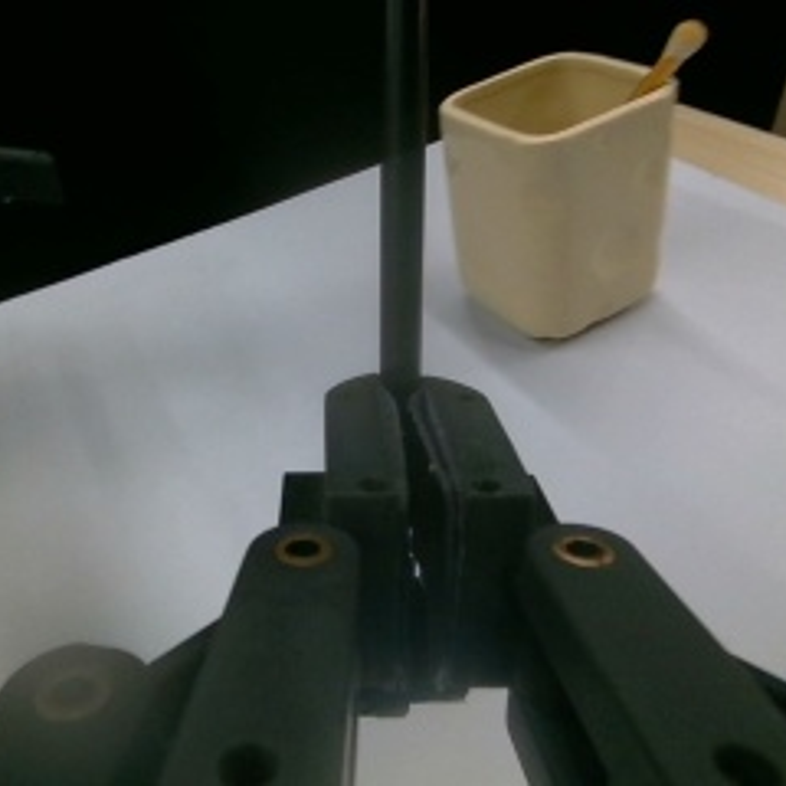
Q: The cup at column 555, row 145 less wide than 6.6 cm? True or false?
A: false
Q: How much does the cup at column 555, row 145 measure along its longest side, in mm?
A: 138 mm or so.
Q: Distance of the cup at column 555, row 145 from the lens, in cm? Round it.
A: Roughly 28 cm.
